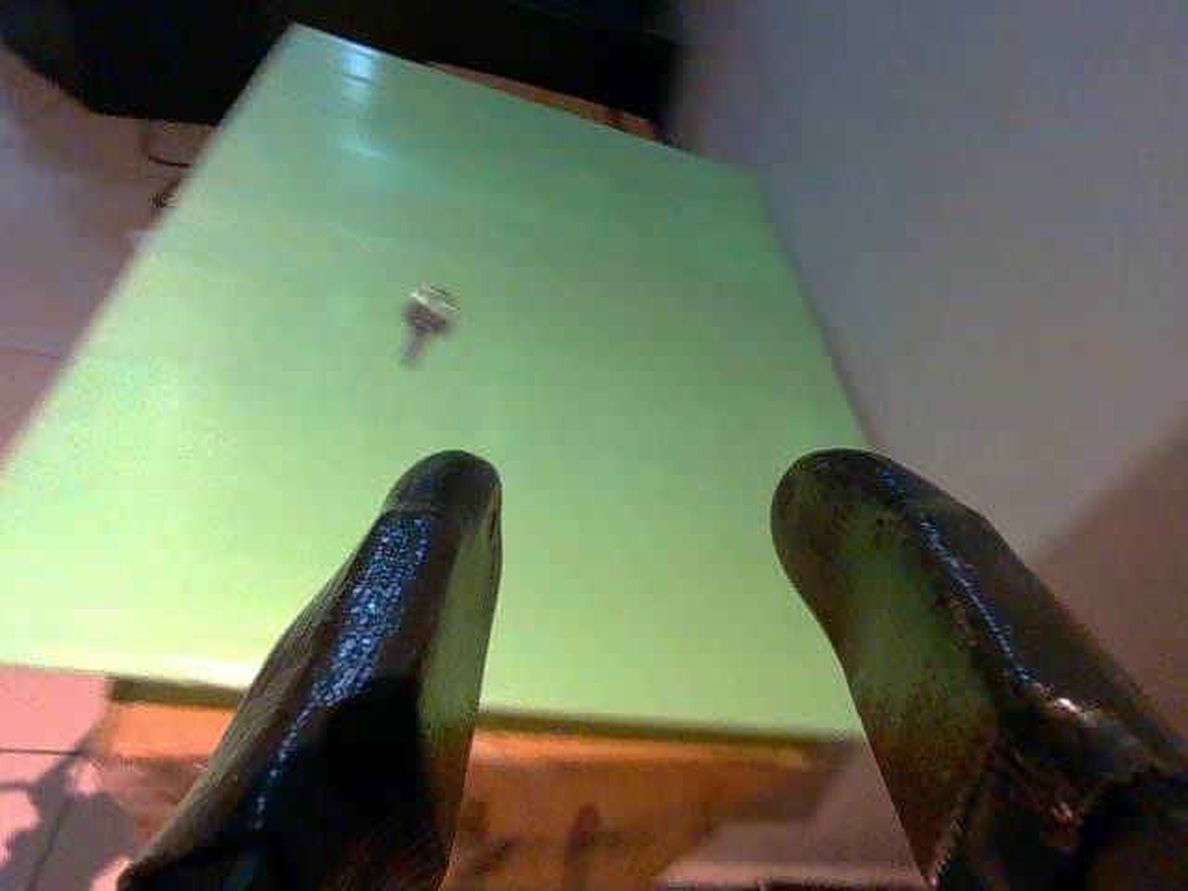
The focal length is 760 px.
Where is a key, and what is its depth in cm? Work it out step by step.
Pixel: (424, 322)
Edges: (404, 325), (451, 327)
Span in the image = sqrt((451 - 404)^2 + (327 - 325)^2) = 47 px
Real span ≈ 2.5 cm
Depth = focal length * real span / span in the image = 760 * 2.5 / 47 = 40.4 cm
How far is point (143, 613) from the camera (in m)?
0.272
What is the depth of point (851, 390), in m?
0.495
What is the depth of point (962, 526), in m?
0.074
